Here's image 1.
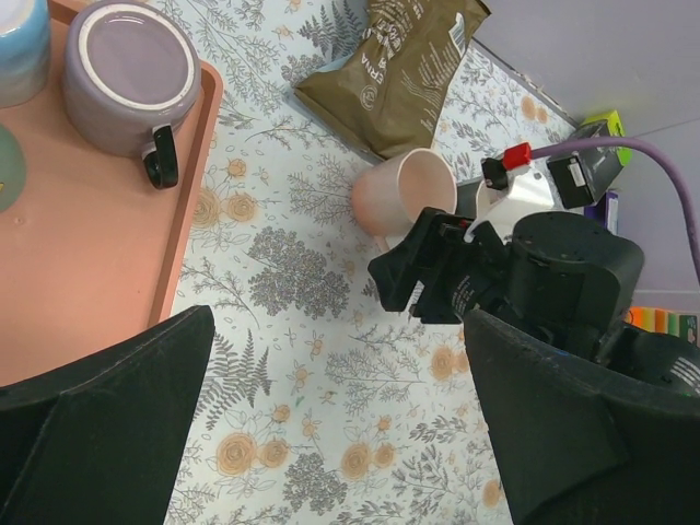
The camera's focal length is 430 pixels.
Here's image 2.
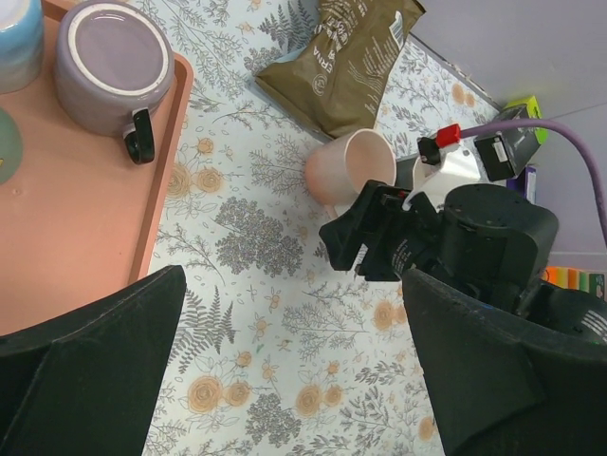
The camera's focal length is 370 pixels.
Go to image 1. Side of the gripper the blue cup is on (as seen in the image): left
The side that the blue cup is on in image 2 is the left.
